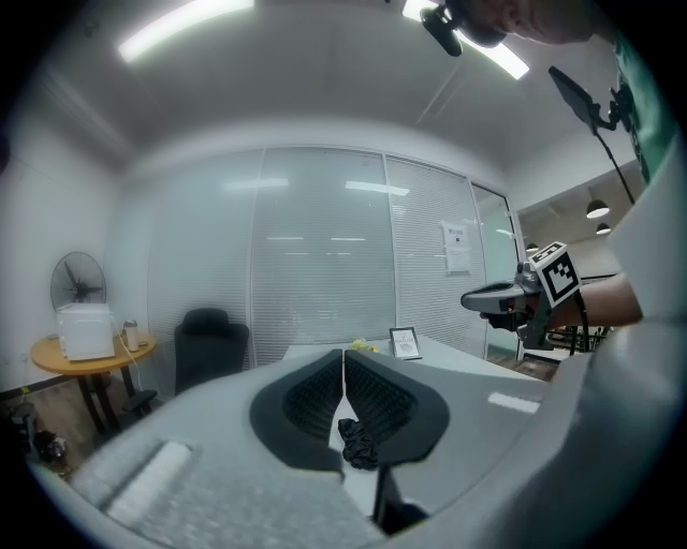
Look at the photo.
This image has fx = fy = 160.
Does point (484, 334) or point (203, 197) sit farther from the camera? Given point (484, 334) and point (203, 197), the farther one from the lens is point (484, 334).
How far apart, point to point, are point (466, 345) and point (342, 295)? The 3D distance between point (466, 345) and point (342, 295) comes to 135.0 centimetres.
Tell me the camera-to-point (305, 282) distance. Point (305, 282) appears at a camera distance of 115.5 centimetres.
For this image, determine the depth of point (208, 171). The camera is separated from point (208, 171) by 113.2 centimetres.
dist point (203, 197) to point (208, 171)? Measured point to point, point (203, 197) and point (208, 171) are 31.1 centimetres apart.
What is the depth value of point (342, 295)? Point (342, 295) has a depth from the camera of 118.2 centimetres.
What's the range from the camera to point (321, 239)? The camera sees point (321, 239) at a depth of 120.6 centimetres.
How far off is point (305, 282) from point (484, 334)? The Euclidean distance from point (484, 334) to point (305, 282) measures 189.6 centimetres.
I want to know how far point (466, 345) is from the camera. Point (466, 345) sits 129.5 centimetres from the camera.
